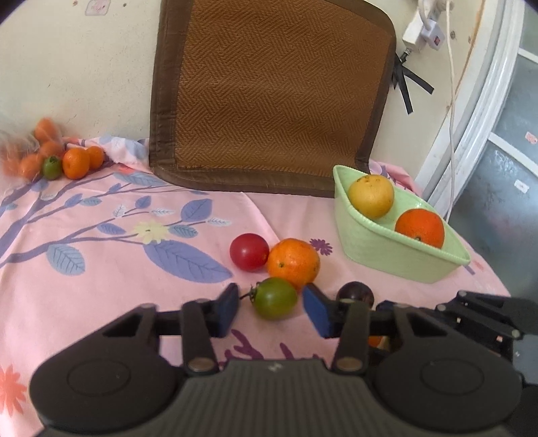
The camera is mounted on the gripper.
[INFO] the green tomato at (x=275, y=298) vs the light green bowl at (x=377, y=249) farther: The light green bowl.
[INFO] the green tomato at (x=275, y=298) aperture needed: 29 millimetres.
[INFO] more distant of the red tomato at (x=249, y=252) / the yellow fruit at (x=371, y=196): The yellow fruit.
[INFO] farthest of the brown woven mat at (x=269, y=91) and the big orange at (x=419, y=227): The brown woven mat.
